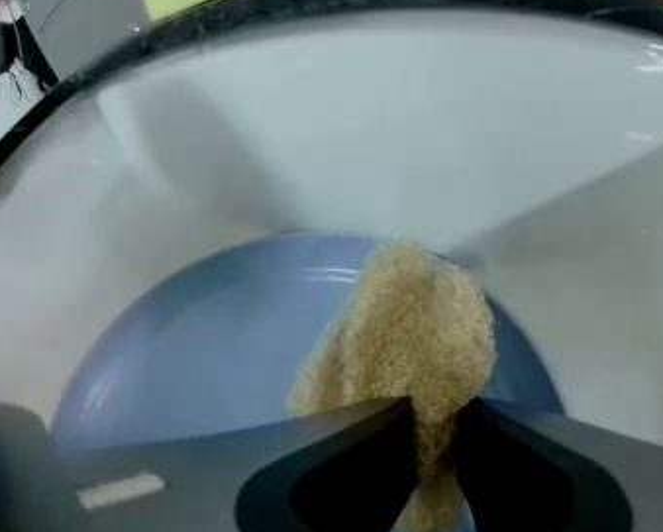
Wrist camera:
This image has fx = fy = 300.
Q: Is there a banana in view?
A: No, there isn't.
Q: Is it the surface at (336,183) or the surface at (408,46) that's closer to the camera?
A: the surface at (408,46)
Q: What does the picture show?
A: A gripper holds a beige, loofah-like scrubber against a blue plate inside a white basin with a dark rim.
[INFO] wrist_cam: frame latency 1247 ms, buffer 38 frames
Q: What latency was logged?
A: 1247 ms
Q: What distance is the surface at (201,38) from the camera at?
A: 4.9 inches
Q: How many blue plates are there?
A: There is one blue plate.
Q: Looking at this photo, is the surface at (507,254) or the surface at (377,38) farther from where the picture was taken?
A: the surface at (507,254)
Q: farther from camera: the surface at (230,101) or the blue plate near (171,342)?
A: the blue plate near (171,342)
